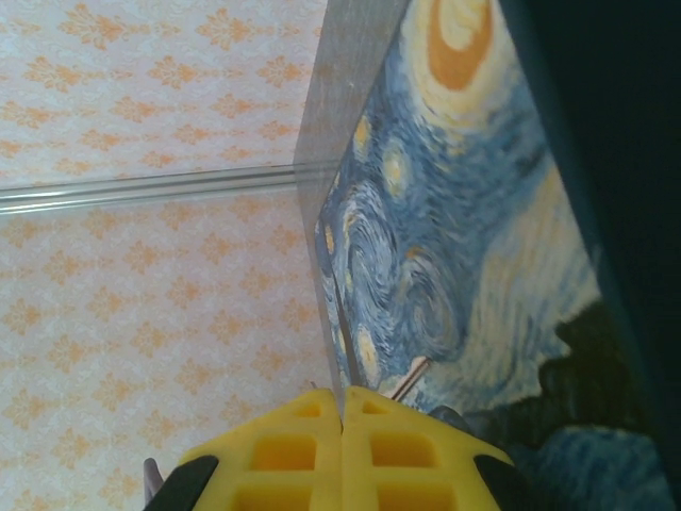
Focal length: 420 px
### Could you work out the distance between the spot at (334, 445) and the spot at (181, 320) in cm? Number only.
69.7

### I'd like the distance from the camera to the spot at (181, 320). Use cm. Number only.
70.2

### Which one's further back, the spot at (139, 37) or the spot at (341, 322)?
spot at (139, 37)

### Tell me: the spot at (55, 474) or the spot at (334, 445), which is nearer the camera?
spot at (334, 445)

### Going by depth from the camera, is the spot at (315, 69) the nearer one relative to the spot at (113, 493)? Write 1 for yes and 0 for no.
1

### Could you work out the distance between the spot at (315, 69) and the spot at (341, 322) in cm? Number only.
38.3

